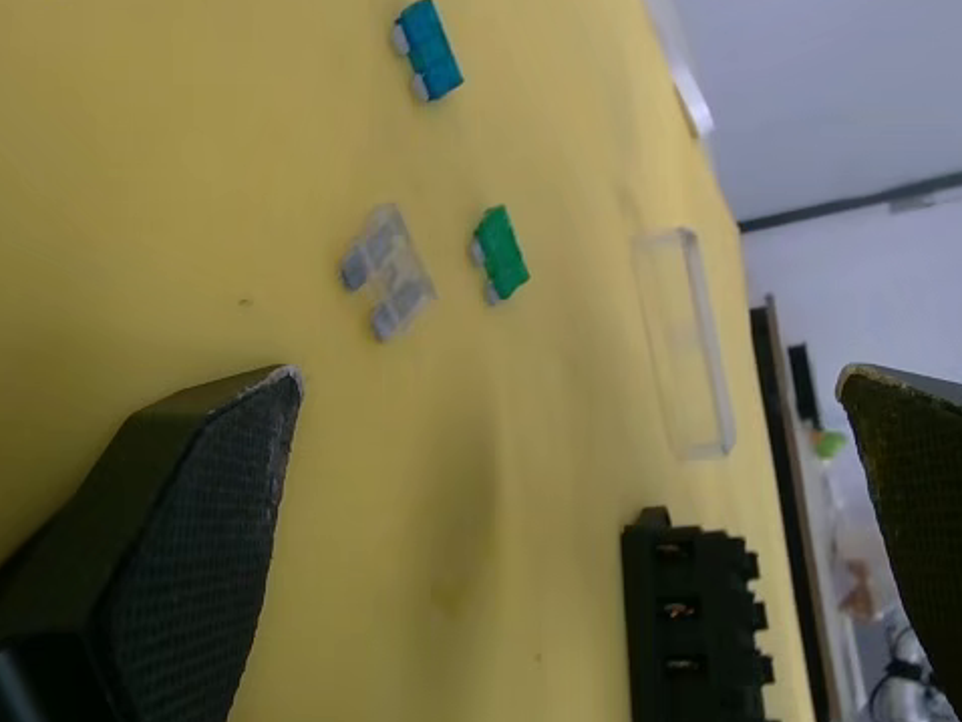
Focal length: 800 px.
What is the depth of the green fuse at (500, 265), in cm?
17.3
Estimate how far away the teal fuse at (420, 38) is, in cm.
15.5
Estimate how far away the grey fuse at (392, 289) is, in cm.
13.1
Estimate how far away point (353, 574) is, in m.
0.106
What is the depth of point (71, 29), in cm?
8.2
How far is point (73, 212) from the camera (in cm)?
7.7
